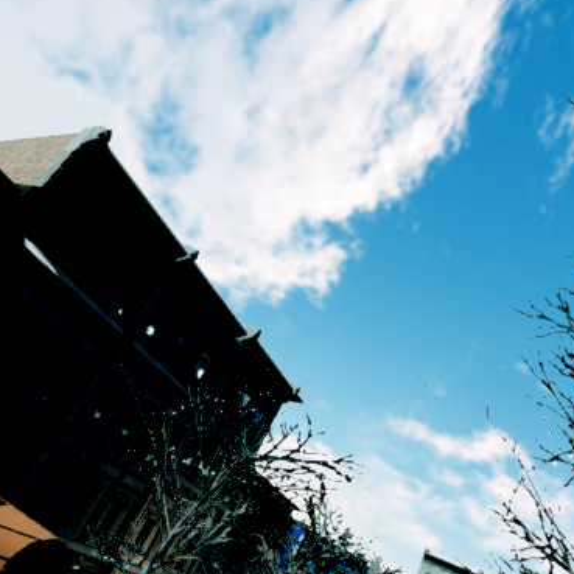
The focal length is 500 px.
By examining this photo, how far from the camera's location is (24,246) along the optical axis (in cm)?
1381

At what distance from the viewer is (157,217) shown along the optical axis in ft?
56.3

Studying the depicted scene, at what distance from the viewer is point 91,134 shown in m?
15.3

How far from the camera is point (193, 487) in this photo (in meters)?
20.0

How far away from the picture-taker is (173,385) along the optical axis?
18886mm

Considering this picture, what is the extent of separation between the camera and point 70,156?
594 inches

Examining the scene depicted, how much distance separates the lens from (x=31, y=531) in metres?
11.1

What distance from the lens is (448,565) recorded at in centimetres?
4338

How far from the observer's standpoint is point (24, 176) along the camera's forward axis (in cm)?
1568
